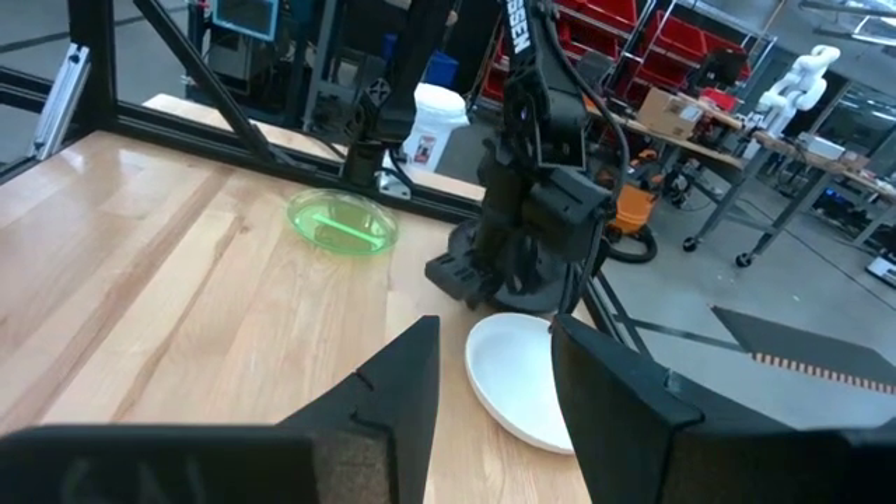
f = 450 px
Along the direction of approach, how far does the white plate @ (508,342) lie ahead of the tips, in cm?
36.9cm.
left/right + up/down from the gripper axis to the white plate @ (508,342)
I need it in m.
0.057m right, then 0.229m down.
